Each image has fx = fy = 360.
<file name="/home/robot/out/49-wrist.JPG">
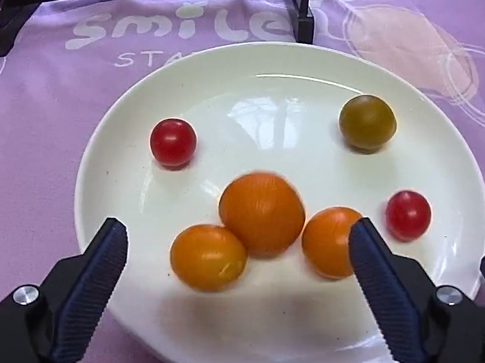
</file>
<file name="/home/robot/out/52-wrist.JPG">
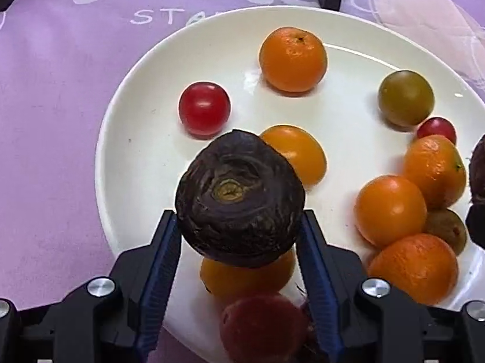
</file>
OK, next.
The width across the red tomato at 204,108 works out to 3 cm.
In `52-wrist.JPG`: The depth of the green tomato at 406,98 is 21 cm.
